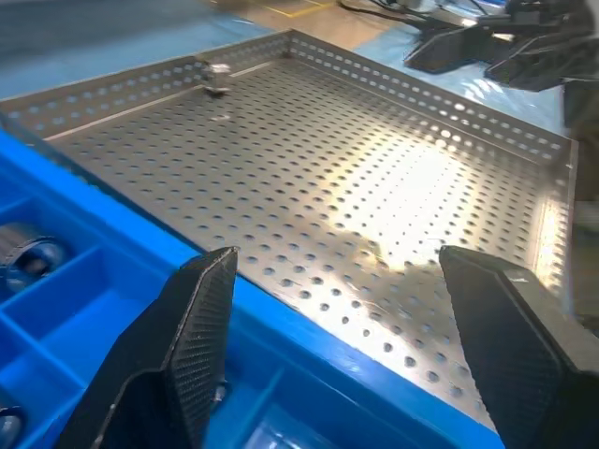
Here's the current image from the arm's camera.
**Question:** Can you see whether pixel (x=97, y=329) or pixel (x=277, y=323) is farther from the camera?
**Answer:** Pixel (x=97, y=329).

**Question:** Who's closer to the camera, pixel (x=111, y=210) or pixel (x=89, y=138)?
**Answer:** Pixel (x=111, y=210).

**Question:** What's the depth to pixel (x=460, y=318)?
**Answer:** About 3.6 inches.

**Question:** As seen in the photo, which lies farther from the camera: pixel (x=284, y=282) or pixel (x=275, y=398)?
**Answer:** Pixel (x=284, y=282).

